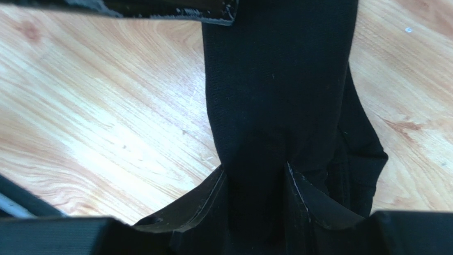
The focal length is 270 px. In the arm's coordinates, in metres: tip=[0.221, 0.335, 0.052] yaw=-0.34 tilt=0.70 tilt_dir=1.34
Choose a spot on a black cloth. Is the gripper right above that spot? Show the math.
Black cloth: pixel (287, 117)
Going straight down, the gripper lands at: (254, 169)
Gap right in the image ≈ 0.018 m
Gap up in the image ≈ 0.030 m
Image right, in the arm's axes = (cos(yaw), sin(yaw)) = (cos(-0.34), sin(-0.34)) = (0.943, -0.333)
Image up, in the arm's axes = (-sin(yaw), cos(yaw)) = (0.333, 0.943)
Move = gap right · image right + gap up · image up = 0.018 · (0.943, -0.333) + 0.030 · (0.333, 0.943) = (0.027, 0.022) m
New position = tip + move = (0.221, 0.335) + (0.027, 0.022) = (0.248, 0.357) m
Length of the move = √(0.027² + 0.022²) = 0.035 m
Lined up (within 0.02 m)? 0.035 ≥ 0.02, so no
